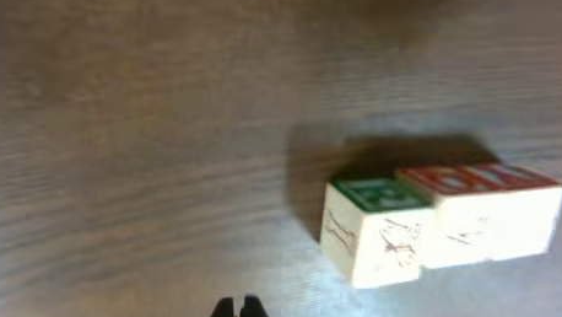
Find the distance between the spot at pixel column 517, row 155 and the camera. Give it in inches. Depth: 7.8 inches.
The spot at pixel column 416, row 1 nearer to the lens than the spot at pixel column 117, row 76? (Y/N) N
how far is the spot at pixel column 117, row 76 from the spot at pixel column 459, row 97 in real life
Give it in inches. 5.4 inches
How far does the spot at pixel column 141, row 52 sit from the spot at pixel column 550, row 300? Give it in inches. It's about 10.6 inches.
